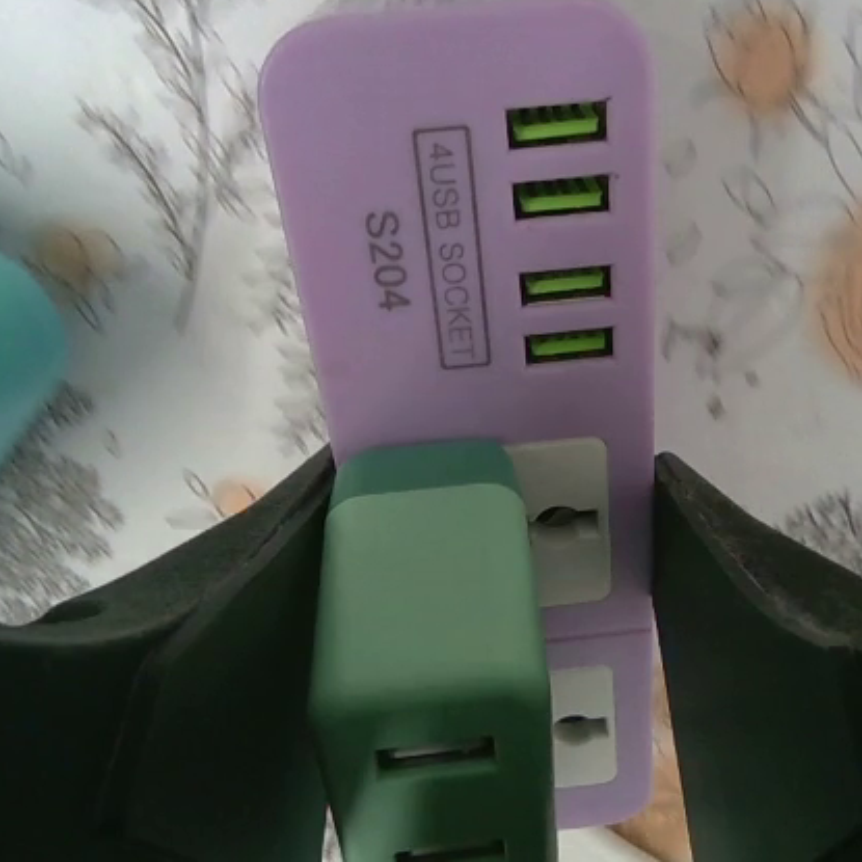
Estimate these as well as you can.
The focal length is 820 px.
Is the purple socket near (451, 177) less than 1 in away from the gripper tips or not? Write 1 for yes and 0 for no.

0

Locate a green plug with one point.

(426, 634)

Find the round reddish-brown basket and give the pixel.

I can't see the round reddish-brown basket here.

